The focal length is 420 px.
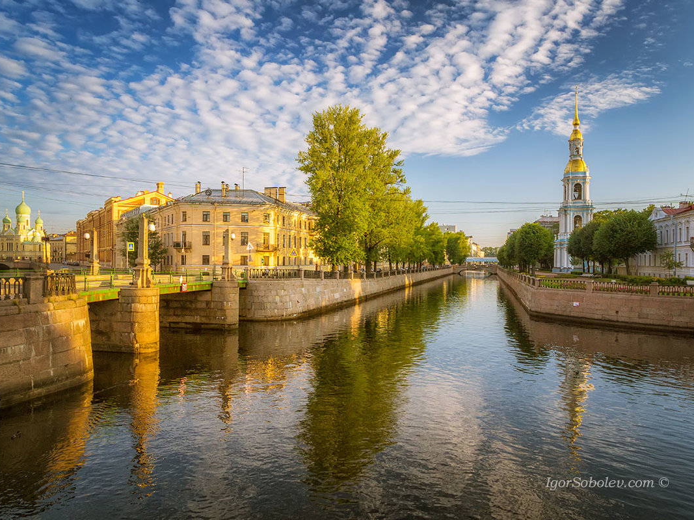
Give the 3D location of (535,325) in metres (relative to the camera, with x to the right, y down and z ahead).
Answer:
(16.39, 5.67, 36.17)

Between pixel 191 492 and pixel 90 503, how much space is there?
2.27 m

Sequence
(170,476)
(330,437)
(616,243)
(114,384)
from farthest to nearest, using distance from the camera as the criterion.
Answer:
(616,243)
(114,384)
(330,437)
(170,476)

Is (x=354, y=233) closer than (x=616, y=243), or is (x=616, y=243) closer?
(x=354, y=233)

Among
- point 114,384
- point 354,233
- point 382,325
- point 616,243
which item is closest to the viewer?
point 114,384

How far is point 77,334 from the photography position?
1774cm

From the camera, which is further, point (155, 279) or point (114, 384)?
point (155, 279)

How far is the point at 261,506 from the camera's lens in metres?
9.78

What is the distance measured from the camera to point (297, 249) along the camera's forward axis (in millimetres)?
71749

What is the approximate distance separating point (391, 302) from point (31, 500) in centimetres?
4699

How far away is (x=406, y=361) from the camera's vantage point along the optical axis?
77.8 ft

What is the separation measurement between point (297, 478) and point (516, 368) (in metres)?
15.2

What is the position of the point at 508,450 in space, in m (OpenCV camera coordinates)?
(4.82, 5.70, 12.45)

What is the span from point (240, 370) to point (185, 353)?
5309 millimetres

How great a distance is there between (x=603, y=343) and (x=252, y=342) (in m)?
23.7

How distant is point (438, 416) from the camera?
50.0 feet

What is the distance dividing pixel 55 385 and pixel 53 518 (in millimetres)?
8758

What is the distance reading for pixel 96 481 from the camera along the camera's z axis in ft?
35.7

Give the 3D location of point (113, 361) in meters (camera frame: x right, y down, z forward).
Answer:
(-12.43, 5.38, 22.32)

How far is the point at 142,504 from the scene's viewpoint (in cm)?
989

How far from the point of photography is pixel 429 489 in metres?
10.5

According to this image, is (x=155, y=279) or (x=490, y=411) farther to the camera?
(x=155, y=279)

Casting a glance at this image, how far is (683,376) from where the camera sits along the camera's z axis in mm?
20447
